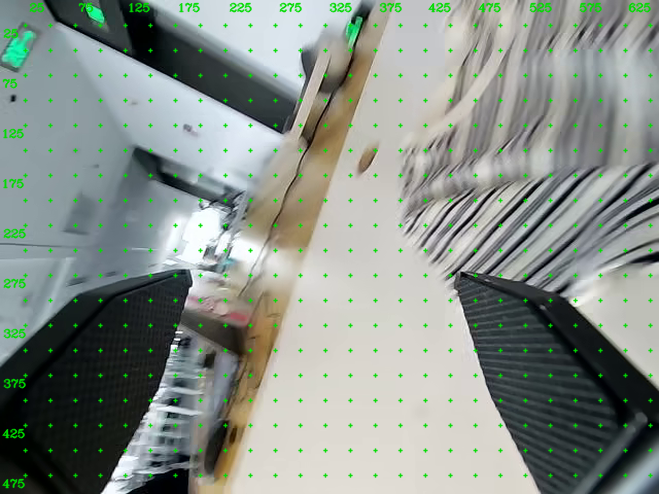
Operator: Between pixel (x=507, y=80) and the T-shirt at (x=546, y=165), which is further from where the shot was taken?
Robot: pixel (x=507, y=80)
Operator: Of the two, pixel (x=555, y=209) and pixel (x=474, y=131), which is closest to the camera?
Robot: pixel (x=555, y=209)
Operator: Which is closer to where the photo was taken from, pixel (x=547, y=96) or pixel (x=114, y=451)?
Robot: pixel (x=114, y=451)
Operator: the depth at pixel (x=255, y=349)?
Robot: 57.0 cm
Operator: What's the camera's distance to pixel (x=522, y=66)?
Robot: 19.7 cm
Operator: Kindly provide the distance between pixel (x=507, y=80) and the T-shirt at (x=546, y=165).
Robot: 8.7 cm
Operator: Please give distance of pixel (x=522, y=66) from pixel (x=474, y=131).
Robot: 4.4 cm
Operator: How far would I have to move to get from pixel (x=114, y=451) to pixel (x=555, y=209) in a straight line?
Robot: 17.9 cm
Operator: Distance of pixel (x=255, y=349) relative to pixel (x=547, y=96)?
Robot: 53.6 cm
